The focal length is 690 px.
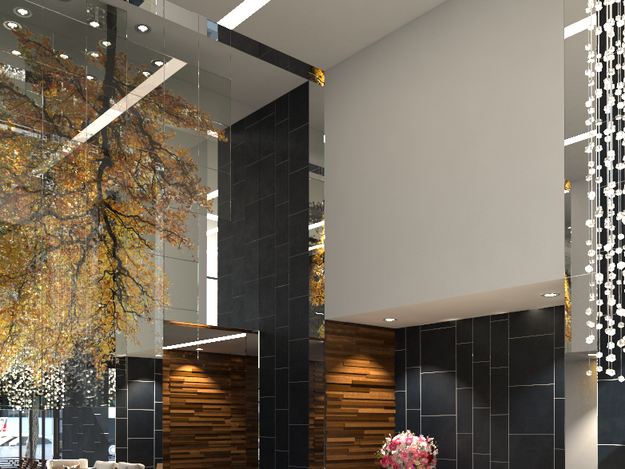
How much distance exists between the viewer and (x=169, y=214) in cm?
806

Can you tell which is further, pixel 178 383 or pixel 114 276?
pixel 178 383

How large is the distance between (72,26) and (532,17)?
4550mm

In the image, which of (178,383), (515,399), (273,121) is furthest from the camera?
(178,383)

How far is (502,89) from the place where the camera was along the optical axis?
7382mm

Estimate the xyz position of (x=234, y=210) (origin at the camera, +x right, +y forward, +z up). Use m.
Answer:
(-1.07, 9.85, 0.31)

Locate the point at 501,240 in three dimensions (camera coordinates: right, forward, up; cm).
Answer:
(184, 699, -7)

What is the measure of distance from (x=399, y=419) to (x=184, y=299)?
3.40m

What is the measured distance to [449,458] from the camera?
27.5 feet

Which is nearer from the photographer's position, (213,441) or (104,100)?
(104,100)

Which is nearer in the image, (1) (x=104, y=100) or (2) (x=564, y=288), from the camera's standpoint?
(2) (x=564, y=288)

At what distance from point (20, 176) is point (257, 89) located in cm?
386

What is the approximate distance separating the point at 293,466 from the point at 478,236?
12.4ft

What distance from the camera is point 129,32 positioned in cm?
868

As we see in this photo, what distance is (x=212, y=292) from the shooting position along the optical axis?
9.31 metres

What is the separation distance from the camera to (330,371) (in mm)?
8590

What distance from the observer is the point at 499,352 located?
8.20 metres

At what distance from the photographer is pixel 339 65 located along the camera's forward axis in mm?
9353

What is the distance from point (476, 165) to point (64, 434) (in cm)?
533

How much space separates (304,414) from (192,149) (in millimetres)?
3470

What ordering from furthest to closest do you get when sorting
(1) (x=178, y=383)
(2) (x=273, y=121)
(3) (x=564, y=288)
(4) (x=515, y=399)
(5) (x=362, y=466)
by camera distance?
1. (1) (x=178, y=383)
2. (2) (x=273, y=121)
3. (5) (x=362, y=466)
4. (4) (x=515, y=399)
5. (3) (x=564, y=288)

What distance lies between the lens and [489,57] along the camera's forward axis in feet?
24.9

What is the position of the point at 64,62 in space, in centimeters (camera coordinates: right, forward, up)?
(-252, 763, 168)
